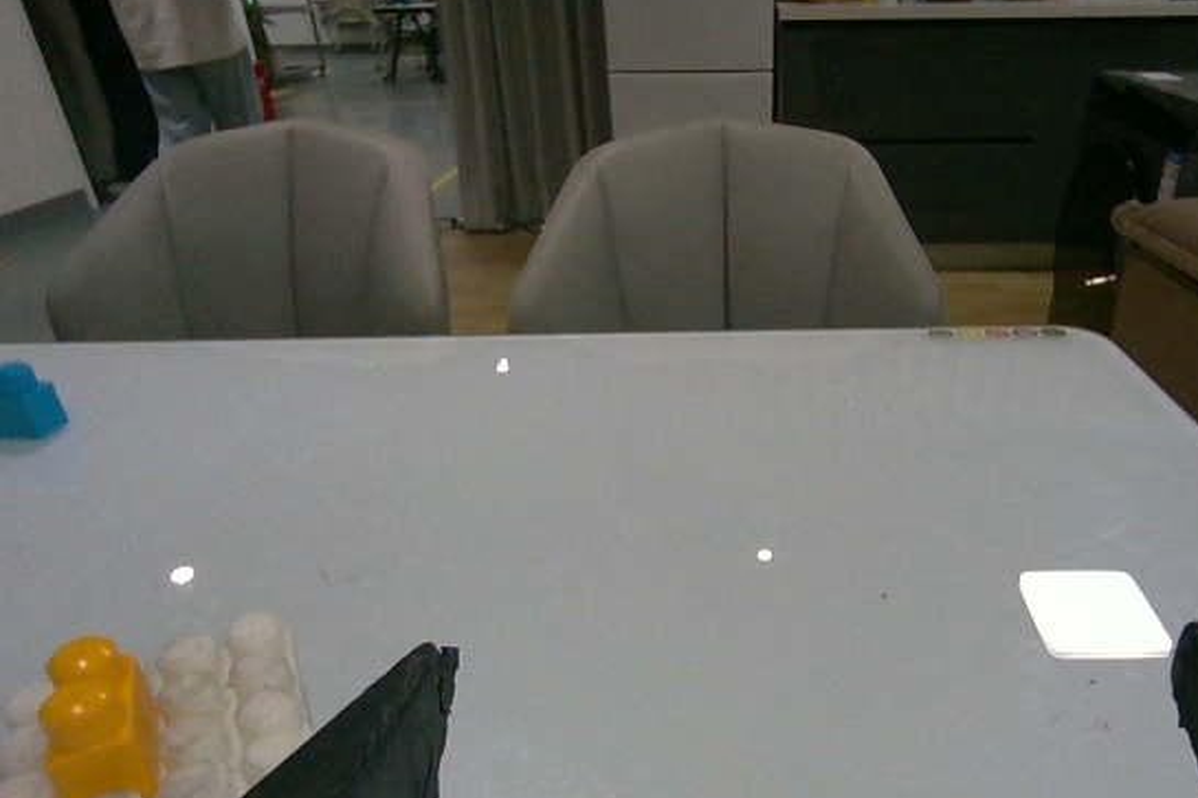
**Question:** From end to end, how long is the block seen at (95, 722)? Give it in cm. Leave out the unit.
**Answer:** 6.9

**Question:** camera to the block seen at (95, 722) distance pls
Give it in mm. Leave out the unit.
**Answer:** 359

